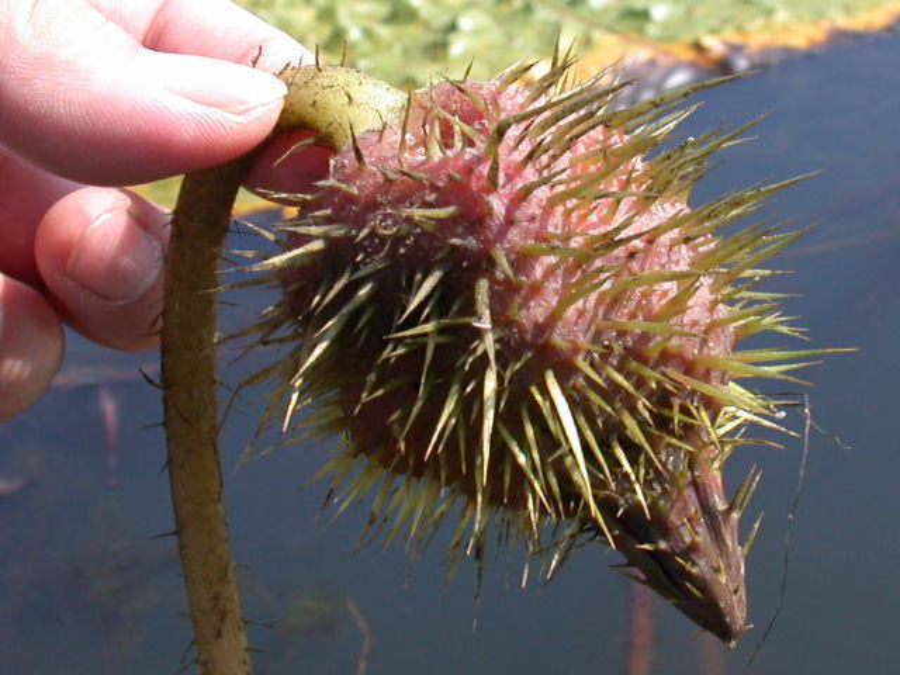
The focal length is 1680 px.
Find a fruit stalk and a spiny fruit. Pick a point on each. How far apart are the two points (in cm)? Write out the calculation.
Fruit stalk: pixel (200, 416), depth: about 18.7 cm
Spiny fruit: pixel (535, 329), depth: about 15.7 cm
Offset across the image: about 3.7 cm
Depth offset = 18.7 - 15.7 = 3.0 cm
Total distance = sqrt(offset across the image^2 + depth offset^2) = sqrt(3.7^2 + 3.0^2) = 4.8 cm
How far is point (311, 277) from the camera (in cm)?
16.4
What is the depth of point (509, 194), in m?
0.16
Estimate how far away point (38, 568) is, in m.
0.27
